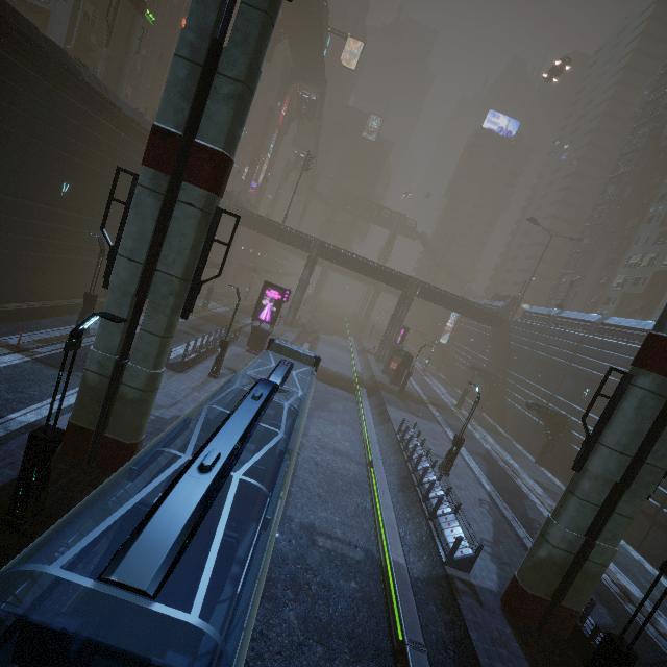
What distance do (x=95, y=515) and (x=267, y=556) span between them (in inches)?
219

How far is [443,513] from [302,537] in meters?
6.35

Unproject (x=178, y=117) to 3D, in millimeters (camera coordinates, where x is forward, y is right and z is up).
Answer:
(8836, -4100, 5730)

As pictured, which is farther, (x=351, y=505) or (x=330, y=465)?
(x=330, y=465)

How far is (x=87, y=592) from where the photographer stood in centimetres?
548

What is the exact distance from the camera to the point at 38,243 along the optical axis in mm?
19422

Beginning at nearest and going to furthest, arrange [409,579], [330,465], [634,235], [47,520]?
[47,520] < [409,579] < [330,465] < [634,235]

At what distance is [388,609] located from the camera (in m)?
10.8

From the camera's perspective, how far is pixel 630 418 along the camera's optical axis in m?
9.87

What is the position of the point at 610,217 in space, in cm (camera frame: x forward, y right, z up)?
(5000, 4148, 1742)

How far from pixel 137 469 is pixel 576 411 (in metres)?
32.4

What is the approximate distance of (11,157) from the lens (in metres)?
16.5

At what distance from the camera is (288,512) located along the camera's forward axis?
44.1ft

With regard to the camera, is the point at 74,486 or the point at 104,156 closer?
the point at 74,486

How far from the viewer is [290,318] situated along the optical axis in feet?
146

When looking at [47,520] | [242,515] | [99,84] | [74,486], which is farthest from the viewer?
[99,84]

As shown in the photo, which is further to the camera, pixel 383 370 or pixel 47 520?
pixel 383 370

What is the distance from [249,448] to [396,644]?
7.22 m

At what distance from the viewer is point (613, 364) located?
26094mm

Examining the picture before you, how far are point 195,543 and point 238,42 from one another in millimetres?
11499

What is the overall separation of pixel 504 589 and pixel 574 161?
8619cm

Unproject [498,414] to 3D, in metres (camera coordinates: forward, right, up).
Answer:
(37.81, 18.73, -9.16)

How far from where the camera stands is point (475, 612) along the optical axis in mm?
10797
